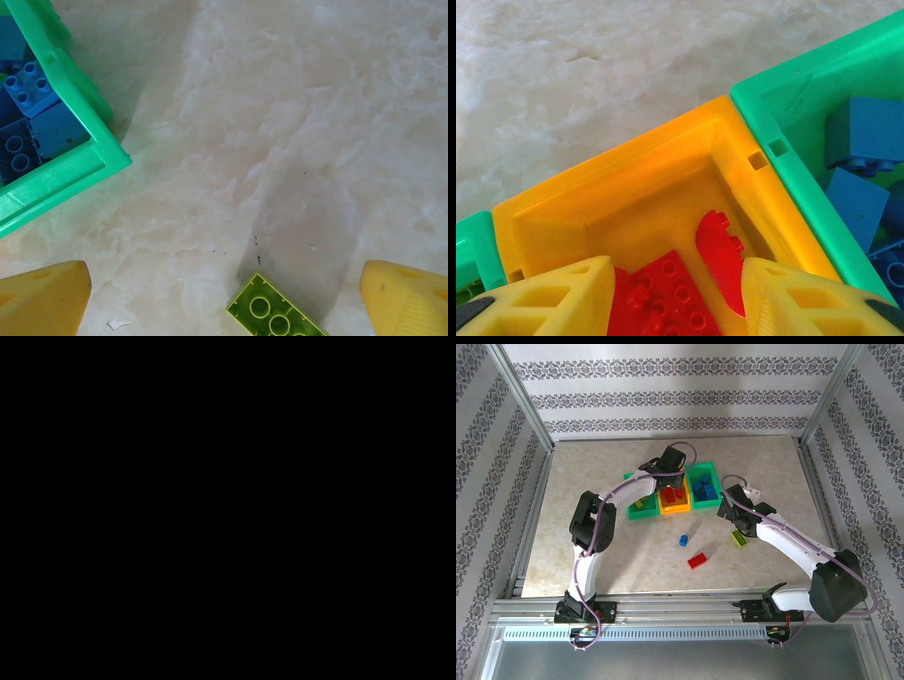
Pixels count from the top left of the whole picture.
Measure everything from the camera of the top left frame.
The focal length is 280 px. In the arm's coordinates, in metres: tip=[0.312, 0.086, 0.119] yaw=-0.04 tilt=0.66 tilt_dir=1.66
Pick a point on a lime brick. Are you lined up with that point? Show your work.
Lime brick: pixel (276, 316)
Where the gripper would land if it went straight down: (239, 250)
Offset right in the picture ≈ 0.024 m
Offset up in the picture ≈ -0.039 m
Picture right, in the arm's axes = (cos(yaw), sin(yaw)) = (cos(-0.04), sin(-0.04)) = (0.999, -0.040)
Picture up, in the arm's axes = (-sin(yaw), cos(yaw)) = (0.040, 0.999)
Move = offset right × picture right + offset up × picture up = 0.024 × (0.999, -0.040) + (-0.039) × (0.040, 0.999) = (0.022, -0.040) m
Target = tip + move = (0.312, 0.086) + (0.022, -0.040) = (0.334, 0.046) m
Length of the move = √(0.022² + (-0.040)²) = 0.046 m
Lined up (within 0.02 m)? 0.046 ≥ 0.02, so no
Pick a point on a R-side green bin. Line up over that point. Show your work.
R-side green bin: pixel (66, 178)
Where the gripper would land if it went straight down: (239, 250)
Offset right in the picture ≈ -0.113 m
Offset up in the picture ≈ 0.048 m
Picture right, in the arm's axes = (cos(yaw), sin(yaw)) = (cos(-0.04), sin(-0.04)) = (0.999, -0.040)
Picture up, in the arm's axes = (-sin(yaw), cos(yaw)) = (0.040, 0.999)
Move = offset right × picture right + offset up × picture up = -0.113 × (0.999, -0.040) + 0.048 × (0.040, 0.999) = (-0.111, 0.052) m
Target = tip + move = (0.312, 0.086) + (-0.111, 0.052) = (0.201, 0.138) m
Length of the move = √((-0.111)² + 0.052²) = 0.123 m
Lined up before the move (within 0.02 m)? 0.123 ≥ 0.02, so no
